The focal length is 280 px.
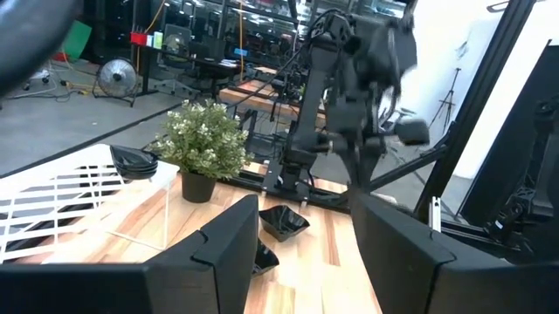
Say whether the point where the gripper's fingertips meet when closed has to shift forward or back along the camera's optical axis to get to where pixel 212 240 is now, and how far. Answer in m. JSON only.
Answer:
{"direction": "back", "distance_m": 0.041}

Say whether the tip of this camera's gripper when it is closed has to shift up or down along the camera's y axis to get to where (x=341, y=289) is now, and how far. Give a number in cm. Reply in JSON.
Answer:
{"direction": "down", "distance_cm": 20.5}

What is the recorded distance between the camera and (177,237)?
51.2cm

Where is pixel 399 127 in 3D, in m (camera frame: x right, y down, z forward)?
(0.163, -0.044, 0.389)

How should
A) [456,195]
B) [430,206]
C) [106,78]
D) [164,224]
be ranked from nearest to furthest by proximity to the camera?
[164,224]
[430,206]
[456,195]
[106,78]

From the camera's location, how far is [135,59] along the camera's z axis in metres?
3.724

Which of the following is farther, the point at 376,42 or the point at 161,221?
the point at 161,221

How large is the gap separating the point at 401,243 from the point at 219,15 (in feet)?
13.662

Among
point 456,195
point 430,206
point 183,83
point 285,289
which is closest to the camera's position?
point 285,289

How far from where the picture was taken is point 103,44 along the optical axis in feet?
13.747

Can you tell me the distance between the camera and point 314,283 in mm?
487

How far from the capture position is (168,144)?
54.4 centimetres

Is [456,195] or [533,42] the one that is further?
[456,195]

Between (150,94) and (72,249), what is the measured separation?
4256 mm

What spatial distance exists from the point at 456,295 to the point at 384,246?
1.08 inches

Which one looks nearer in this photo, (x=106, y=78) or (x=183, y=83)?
(x=106, y=78)

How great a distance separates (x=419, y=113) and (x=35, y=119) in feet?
14.201

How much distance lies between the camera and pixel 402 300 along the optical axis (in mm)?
72

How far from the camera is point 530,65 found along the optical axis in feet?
8.468

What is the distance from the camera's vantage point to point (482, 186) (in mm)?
2466

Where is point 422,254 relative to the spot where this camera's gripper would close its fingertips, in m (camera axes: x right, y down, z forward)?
(0.022, 0.002, -0.046)

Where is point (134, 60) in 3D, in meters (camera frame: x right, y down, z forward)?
(-1.944, -1.322, 3.730)

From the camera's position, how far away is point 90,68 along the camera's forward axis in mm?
4313

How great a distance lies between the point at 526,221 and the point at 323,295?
1.923ft

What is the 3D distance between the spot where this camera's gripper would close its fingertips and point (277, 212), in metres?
0.507

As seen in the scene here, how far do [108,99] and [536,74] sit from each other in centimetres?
440.7

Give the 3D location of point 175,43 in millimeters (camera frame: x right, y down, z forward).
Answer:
(-1332, -1480, 3559)
